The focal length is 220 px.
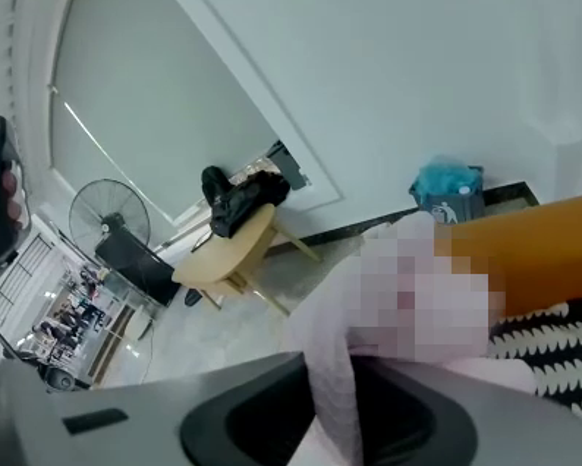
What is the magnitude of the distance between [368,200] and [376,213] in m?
0.092

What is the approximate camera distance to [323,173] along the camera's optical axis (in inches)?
40.29

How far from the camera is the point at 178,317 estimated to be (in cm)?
199.6

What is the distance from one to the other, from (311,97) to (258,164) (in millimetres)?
620

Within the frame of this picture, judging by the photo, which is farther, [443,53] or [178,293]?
[178,293]

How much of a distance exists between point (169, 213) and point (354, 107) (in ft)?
6.434

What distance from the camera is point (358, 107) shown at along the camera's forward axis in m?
0.754

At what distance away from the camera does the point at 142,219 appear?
5.948ft

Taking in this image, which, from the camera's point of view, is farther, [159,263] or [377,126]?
[159,263]

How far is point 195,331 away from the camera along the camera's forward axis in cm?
164.0

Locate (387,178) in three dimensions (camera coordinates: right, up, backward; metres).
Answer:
(0.430, 0.255, -0.922)

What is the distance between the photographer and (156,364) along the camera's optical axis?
169.1 centimetres

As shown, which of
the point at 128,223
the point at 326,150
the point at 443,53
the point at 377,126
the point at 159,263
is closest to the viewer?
the point at 443,53

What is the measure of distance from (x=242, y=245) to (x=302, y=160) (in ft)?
1.557

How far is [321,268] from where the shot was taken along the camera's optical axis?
48.32 inches

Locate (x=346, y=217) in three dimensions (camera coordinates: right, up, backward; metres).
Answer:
(0.301, 0.086, -1.174)

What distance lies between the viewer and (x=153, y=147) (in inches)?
59.70

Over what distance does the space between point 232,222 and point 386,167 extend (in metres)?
0.771

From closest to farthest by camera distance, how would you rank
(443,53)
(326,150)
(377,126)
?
1. (443,53)
2. (377,126)
3. (326,150)

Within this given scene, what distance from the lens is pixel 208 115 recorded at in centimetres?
119.9

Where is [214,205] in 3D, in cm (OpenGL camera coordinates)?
(-47.4, 16.8, -137.0)

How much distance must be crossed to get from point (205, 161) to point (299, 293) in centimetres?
106.7

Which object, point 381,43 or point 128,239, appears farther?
point 128,239
